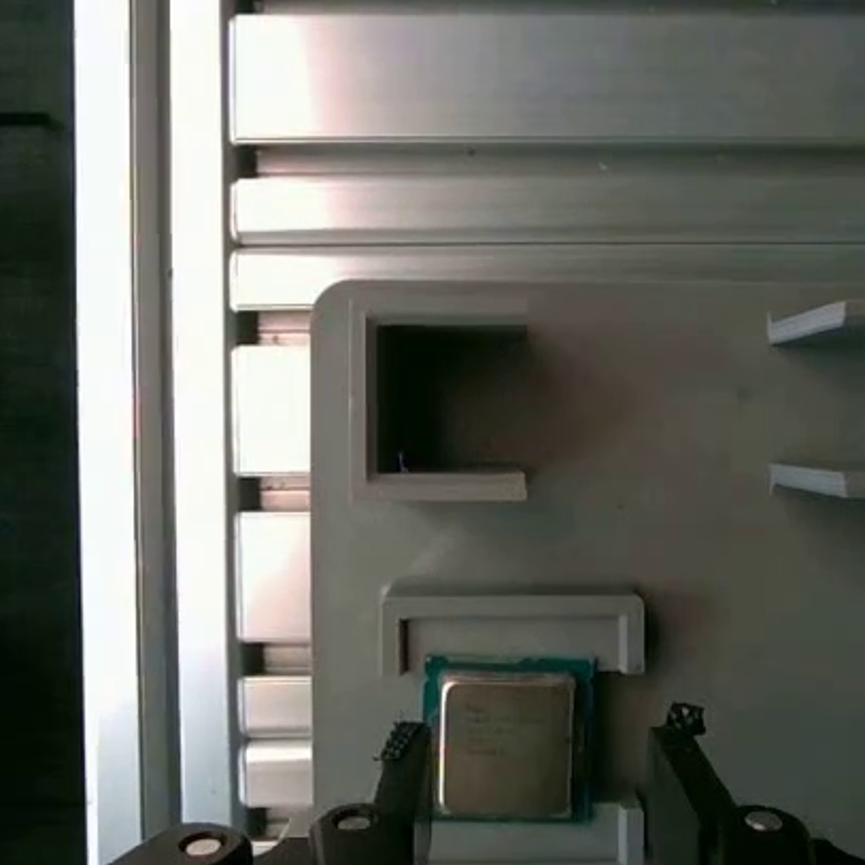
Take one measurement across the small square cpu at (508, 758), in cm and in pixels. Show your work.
True size ~ 3.4 cm
Opposite edges: (507, 820), (510, 662)
Size in the image = sqrt((510 - 507)**2 + (820 - 662)**2) = 158 px
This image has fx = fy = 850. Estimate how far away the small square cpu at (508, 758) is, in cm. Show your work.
Depth = focal length * true size / size in the image = 850 * 3.4 / 158 = 18.3 cm
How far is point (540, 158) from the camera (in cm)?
20.6
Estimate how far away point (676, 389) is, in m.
0.198
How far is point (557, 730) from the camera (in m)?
0.184
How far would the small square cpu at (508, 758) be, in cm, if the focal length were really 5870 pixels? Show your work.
Depth = focal length * true size / size in the image = 5870 * 3.4 / 158 = 126.3 cm
